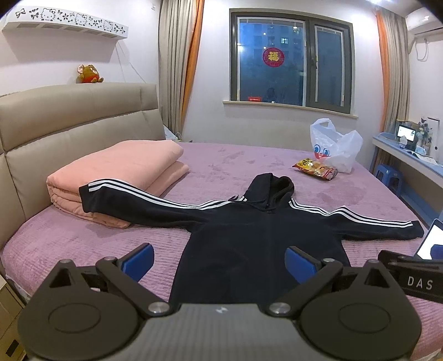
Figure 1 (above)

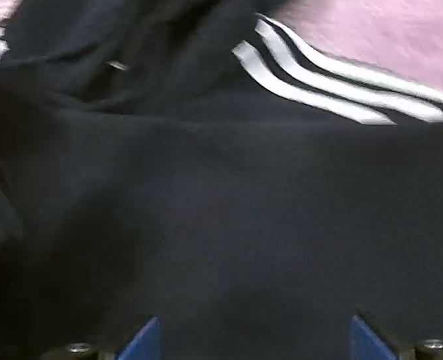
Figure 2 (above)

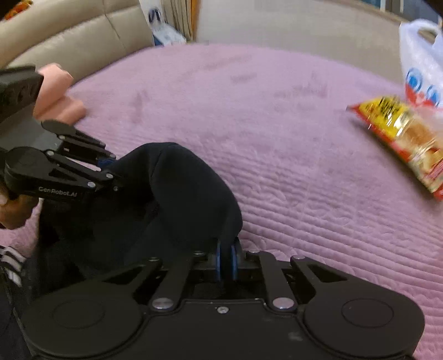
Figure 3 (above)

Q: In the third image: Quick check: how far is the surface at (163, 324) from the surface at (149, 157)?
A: 0.15 m
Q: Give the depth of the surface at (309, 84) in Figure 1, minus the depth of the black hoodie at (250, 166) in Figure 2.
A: 1.79 m
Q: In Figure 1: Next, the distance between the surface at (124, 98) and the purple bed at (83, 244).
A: 1.27 m
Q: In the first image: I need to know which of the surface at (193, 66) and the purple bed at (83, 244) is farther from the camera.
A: The surface at (193, 66)
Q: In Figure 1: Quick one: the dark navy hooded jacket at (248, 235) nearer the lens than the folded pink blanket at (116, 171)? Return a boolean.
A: True
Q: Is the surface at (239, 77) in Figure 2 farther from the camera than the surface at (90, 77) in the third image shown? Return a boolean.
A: False
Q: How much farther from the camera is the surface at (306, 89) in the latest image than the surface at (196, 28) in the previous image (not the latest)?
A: 0.12 m
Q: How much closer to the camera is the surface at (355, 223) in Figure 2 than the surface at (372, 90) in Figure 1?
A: 1.51 m
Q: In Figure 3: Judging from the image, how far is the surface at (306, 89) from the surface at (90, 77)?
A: 1.08 m
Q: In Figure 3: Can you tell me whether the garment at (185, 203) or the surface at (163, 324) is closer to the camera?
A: The surface at (163, 324)
